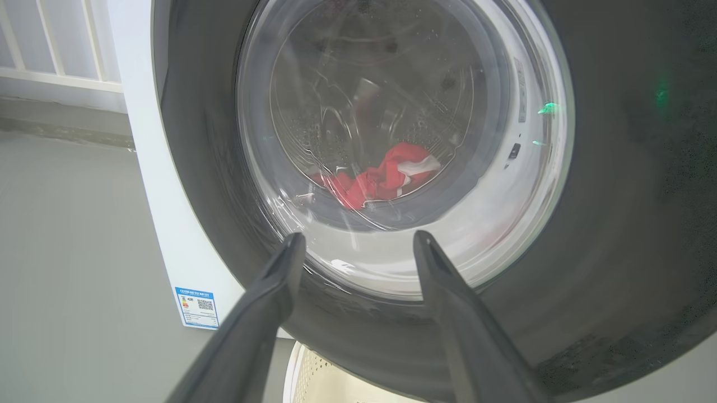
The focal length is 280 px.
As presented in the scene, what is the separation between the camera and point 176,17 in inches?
9.28

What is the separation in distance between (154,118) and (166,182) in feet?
0.286

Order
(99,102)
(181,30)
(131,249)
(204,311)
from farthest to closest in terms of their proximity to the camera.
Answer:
1. (99,102)
2. (131,249)
3. (204,311)
4. (181,30)

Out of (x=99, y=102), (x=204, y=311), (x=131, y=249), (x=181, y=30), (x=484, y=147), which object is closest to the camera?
(x=181, y=30)

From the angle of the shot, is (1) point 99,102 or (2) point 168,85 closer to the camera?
(2) point 168,85

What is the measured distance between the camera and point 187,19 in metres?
0.241

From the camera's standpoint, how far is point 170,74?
0.834 ft

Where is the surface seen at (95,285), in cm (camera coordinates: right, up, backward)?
(-56.1, -19.4, -56.2)

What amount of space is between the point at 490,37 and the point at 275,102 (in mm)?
258

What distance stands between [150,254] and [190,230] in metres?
0.383

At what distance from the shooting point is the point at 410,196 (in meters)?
0.422

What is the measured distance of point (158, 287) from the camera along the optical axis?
587 millimetres

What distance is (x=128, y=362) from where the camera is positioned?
1.485 ft

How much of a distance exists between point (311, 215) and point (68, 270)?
620mm

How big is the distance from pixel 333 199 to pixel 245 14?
0.254 meters

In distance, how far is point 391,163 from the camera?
0.423 metres

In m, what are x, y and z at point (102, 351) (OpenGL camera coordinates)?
(-0.450, -0.277, -0.459)

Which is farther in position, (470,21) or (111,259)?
(111,259)

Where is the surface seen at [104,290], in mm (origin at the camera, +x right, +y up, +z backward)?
(-535, -204, -557)

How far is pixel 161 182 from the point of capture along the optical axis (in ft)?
1.158

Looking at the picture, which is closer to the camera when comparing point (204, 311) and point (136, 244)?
point (204, 311)

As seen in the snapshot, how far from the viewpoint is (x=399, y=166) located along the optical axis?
0.424 m

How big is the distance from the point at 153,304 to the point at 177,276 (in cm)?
19.1
